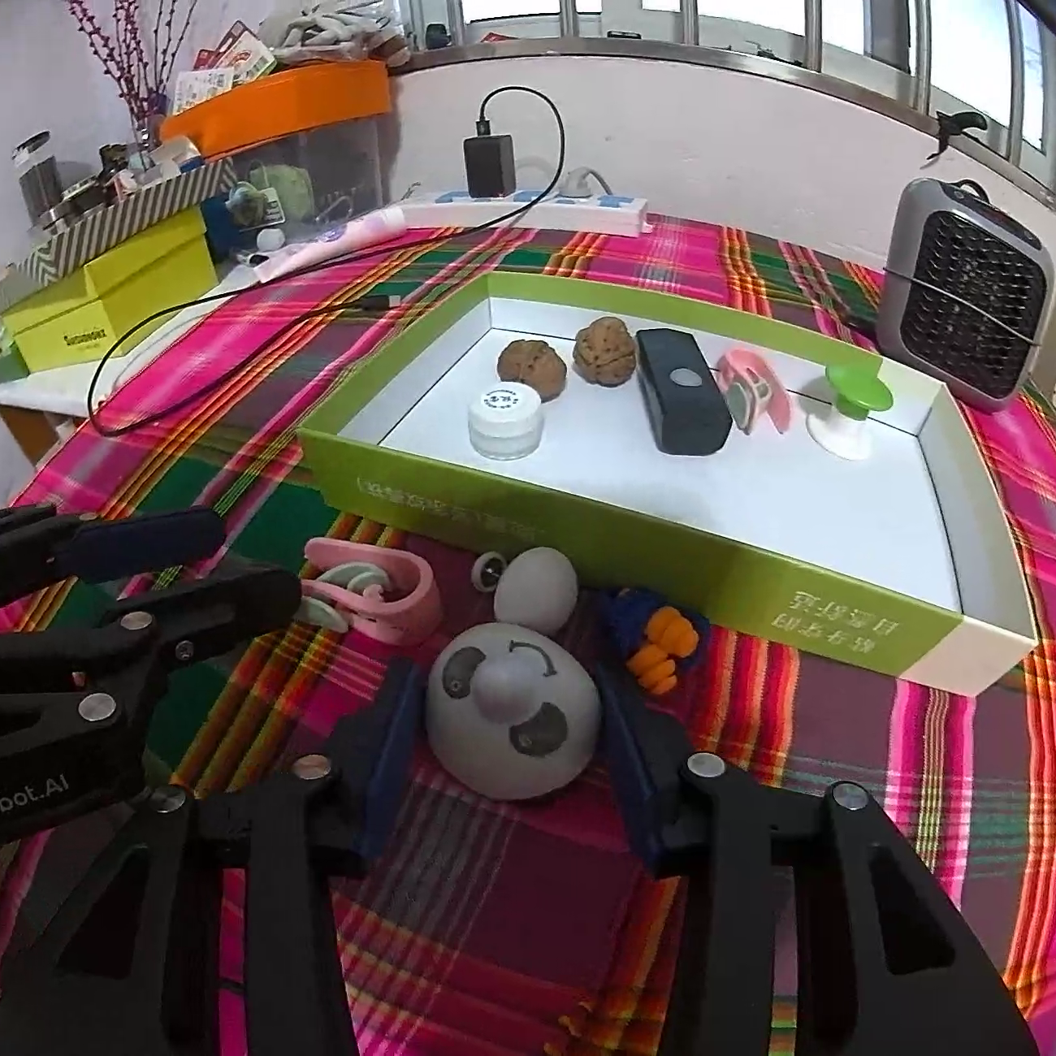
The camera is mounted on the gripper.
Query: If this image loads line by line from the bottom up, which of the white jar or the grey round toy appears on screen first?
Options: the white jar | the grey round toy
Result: the grey round toy
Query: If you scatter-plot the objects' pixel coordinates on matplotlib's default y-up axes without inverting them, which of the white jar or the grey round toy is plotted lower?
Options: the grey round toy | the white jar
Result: the white jar
